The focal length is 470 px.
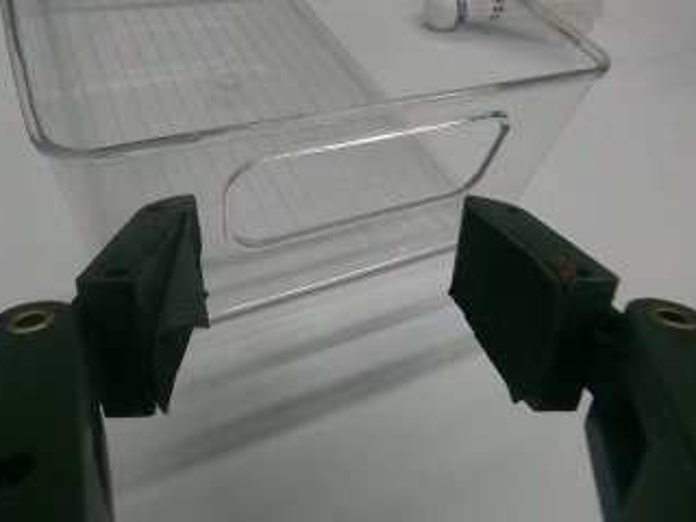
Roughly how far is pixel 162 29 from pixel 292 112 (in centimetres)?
10.0

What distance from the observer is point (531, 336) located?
8.6 centimetres

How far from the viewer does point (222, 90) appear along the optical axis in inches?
9.15

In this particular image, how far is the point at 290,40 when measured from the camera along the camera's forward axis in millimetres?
276

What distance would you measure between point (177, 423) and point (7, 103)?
0.566 feet

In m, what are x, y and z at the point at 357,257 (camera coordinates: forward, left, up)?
(0.182, -0.003, 0.001)

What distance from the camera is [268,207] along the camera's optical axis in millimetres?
189

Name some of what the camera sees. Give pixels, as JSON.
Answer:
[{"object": "shuttlecock", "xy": [466, 9]}, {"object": "clear bin", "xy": [314, 164]}]

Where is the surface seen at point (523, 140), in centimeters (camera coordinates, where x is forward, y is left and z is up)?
(15.4, -5.5, 3.8)

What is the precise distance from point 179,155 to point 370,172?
0.426 ft

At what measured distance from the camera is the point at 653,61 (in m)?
0.344

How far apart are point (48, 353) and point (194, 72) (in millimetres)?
212

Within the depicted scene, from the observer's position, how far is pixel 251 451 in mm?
131

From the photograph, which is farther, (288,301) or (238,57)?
(238,57)

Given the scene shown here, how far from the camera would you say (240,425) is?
0.443 feet

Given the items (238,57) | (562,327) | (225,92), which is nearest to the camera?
(562,327)

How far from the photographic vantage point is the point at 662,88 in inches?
12.60

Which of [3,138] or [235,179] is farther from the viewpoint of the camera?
[3,138]
